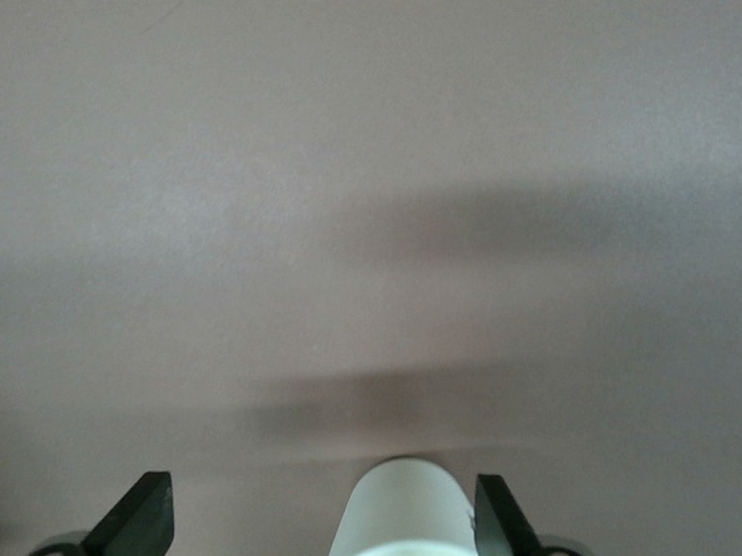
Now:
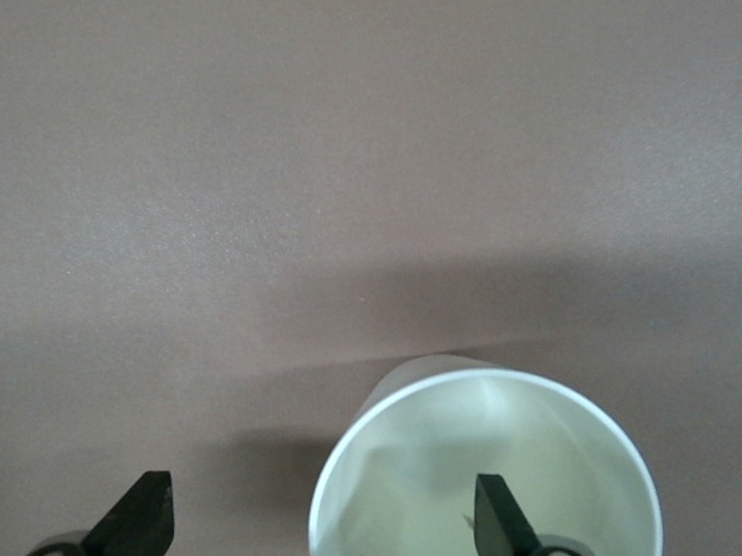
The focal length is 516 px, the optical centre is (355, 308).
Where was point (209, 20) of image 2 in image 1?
[224, 193]
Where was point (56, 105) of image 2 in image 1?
[103, 259]
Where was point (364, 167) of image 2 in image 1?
[350, 313]
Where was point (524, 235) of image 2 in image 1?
[477, 367]
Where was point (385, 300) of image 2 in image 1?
[366, 414]
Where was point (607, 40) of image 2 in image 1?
[548, 216]
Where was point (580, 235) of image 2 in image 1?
[521, 368]
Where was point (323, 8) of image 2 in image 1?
[317, 186]
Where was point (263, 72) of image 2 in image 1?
[269, 236]
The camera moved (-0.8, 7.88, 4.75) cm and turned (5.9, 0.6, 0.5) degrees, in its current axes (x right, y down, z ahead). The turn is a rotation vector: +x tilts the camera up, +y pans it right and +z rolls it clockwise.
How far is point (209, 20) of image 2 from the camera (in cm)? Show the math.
Match in image 1: (224, 193)
Lens distortion: small
Corrected for the turn = (224, 193) rotated by (-5.9, -0.6, -0.5) degrees = (220, 249)
Shift in y = 249 − 20 = 229 px
Pixels from centre = 249 − 308 = -59 px
Depth = (focal length × move down − pixels from centre × move ahead) / shift = (516 × 7.88 − (-59) × 4.75) / 229 = (4066.08 − (-280.25)) / 229 = 4346.33 / 229 = 19.0 cm
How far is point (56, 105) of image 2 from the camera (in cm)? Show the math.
Match in image 1: (103, 259)
Lens distortion: small
Corrected for the turn = (103, 259) rotated by (-5.9, -0.6, -0.5) degrees = (97, 314)
Shift in y = 314 − 105 = 209 px
Pixels from centre = 314 − 308 = 6 px
Depth = (focal length × move down − pixels from centre × move ahead) / shift = (516 × 7.88 − 6 × 4.75) / 209 = (4066.08 − 28.5) / 209 = 4037.58 / 209 = 19.3 cm
